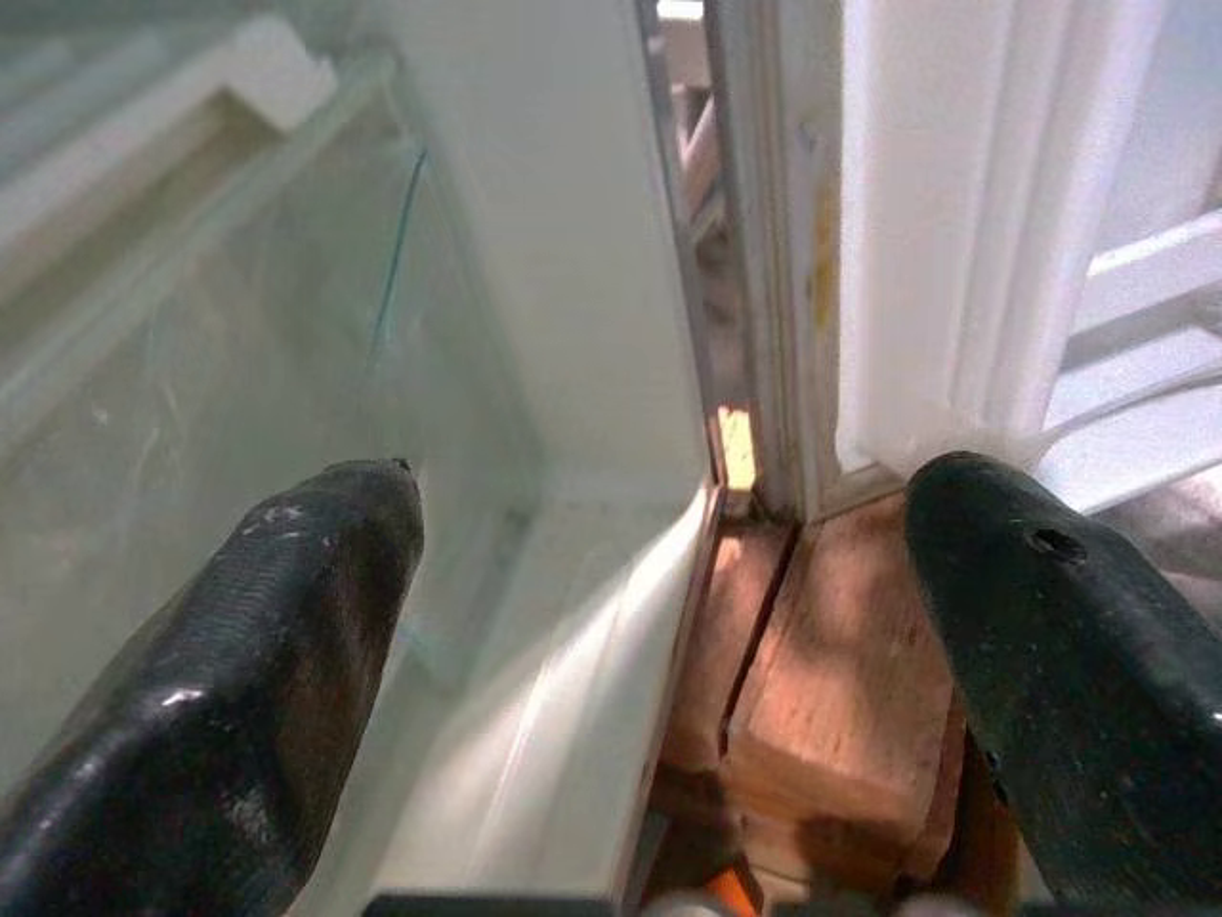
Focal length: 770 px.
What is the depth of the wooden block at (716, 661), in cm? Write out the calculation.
True size ≈ 13.8 cm
Opposite edges: (683, 769), (760, 523)
Apparent size = sqrt((760 - 683)^2 + (769 - 523)^2) = 258 px
Distance from the camera = focal length * true size / apparent size = 770 * 13.8 / 258 = 41.2 cm
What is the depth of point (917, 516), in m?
0.100
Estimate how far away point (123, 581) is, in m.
0.201
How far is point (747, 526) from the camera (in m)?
0.427
